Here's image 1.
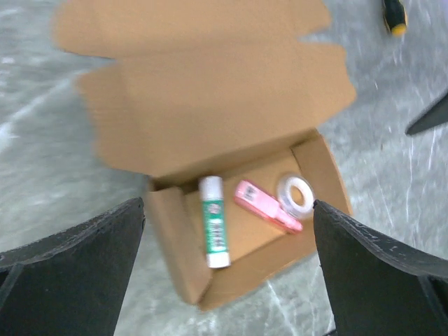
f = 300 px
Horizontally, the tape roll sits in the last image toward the right.
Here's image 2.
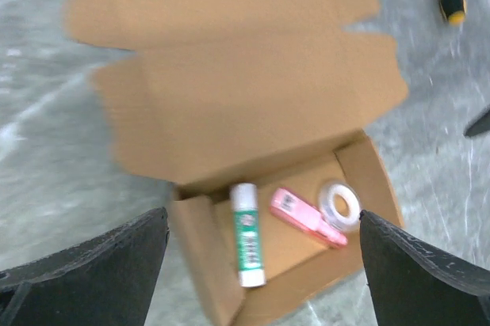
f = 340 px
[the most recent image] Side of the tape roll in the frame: right.
